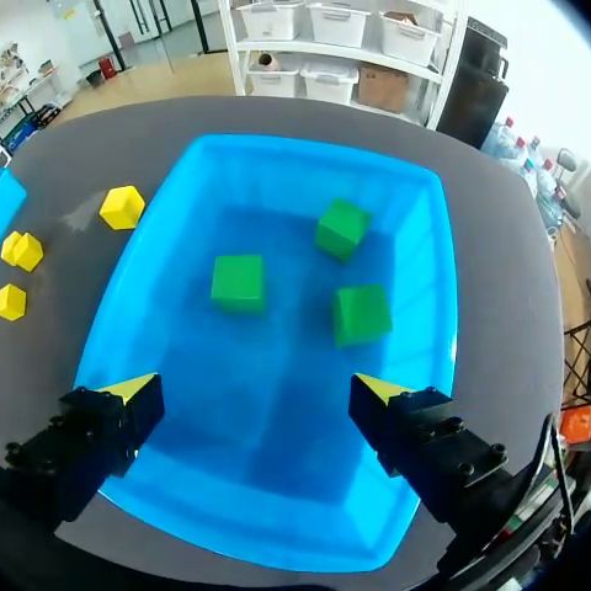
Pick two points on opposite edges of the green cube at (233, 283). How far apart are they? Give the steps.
True size ~ 3.1 cm
Opposite edges: (212, 283), (264, 283)
Size in the image = 264 - 212 = 52 px
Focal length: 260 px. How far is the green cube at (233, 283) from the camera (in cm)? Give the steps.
Depth = focal length * true size / size in the image = 260 * 3.1 / 52 = 15.5 cm
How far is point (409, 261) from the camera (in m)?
0.154
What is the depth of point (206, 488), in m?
0.133
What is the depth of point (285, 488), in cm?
13.1
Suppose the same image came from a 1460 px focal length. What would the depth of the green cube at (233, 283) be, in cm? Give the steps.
Depth = focal length * true size / size in the image = 1460 * 3.1 / 52 = 87.0 cm
